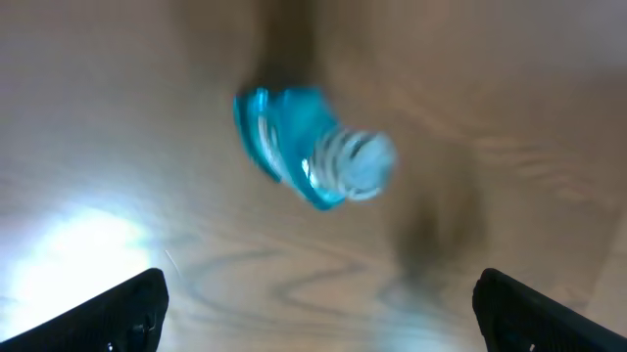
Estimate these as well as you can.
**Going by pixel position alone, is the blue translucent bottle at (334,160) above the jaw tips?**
yes

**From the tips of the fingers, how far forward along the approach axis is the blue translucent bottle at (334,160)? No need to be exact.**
10 centimetres

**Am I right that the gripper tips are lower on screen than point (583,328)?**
no

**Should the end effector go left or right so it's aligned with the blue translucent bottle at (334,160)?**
right

